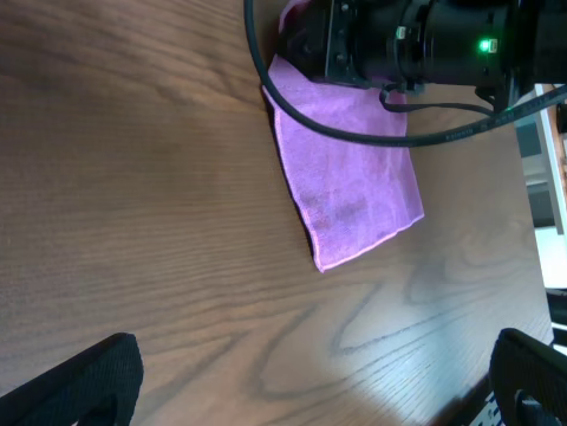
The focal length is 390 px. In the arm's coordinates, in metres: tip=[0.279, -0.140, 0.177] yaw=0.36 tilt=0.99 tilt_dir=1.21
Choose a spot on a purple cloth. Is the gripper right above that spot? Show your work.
Purple cloth: at (351, 179)
Where the gripper would land: (79, 319)
Offset right in the image ~ 0.250 m
Offset up in the image ~ 0.143 m
Image right, in the arm's axes = (cos(yaw), sin(yaw)) = (cos(0.36), sin(0.36)) = (0.936, 0.352)
Image up, in the arm's axes = (-sin(yaw), cos(yaw)) = (-0.352, 0.936)
Move = offset right * image right + offset up * image up = 0.250 * (0.936, 0.352) + 0.143 * (-0.352, 0.936) = (0.184, 0.222) m
Goal = tip + move = (0.279, -0.140) + (0.184, 0.222) = (0.463, 0.082) m
Distance to move = sqrt(0.184**2 + 0.222**2) = 0.288 m
Lined up (within 0.02 m)? 0.288 >= 0.02, so no
